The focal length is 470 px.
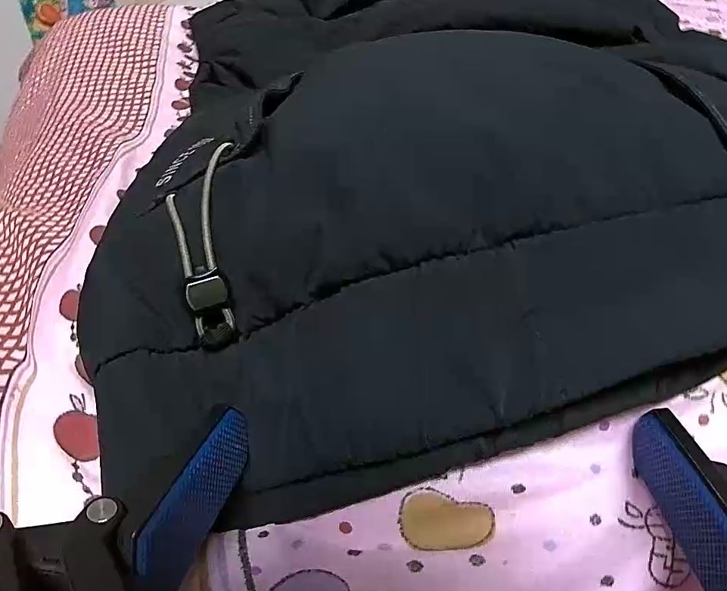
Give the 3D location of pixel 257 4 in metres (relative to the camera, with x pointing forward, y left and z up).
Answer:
(0.455, 0.136, 0.329)

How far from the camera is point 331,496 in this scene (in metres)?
0.096

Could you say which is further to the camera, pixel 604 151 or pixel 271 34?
pixel 271 34

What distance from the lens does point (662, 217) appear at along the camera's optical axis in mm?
106

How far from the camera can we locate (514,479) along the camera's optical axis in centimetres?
9.1

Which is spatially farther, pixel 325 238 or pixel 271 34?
pixel 271 34

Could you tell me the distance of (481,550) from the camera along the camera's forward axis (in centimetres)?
8.2

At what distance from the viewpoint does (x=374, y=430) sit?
9.8 centimetres

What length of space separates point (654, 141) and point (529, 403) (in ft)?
0.293

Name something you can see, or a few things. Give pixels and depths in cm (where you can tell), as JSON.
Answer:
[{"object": "pink fruit-print bedsheet", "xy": [525, 584], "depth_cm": 7.6}, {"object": "black padded jacket", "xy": [488, 205]}]

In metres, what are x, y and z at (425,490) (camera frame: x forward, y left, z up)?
(0.094, -0.012, -0.042)

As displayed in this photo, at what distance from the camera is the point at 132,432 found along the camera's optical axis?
0.353 feet

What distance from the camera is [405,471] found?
96 millimetres

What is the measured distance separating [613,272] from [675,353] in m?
0.025

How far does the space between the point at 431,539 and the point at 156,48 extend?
540mm

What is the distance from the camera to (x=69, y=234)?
20.3 centimetres

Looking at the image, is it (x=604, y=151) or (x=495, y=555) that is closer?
(x=495, y=555)
